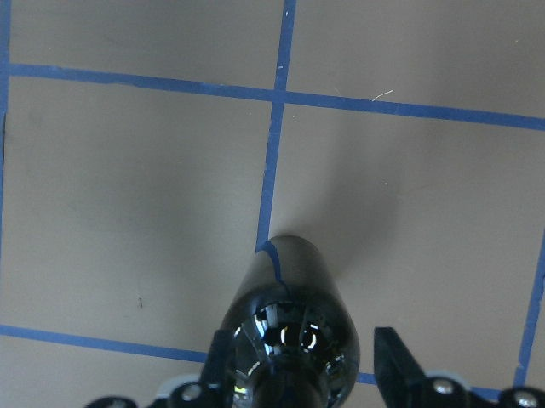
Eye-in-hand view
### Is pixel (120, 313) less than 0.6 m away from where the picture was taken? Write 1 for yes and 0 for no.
1

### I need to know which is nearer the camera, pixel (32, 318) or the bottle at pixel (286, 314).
bottle at pixel (286, 314)

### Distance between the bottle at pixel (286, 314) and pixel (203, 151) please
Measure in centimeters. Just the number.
19.0

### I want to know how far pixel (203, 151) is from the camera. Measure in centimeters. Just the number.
33.8

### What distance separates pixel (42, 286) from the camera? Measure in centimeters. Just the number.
35.8

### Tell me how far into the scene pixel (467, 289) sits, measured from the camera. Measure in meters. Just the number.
0.339

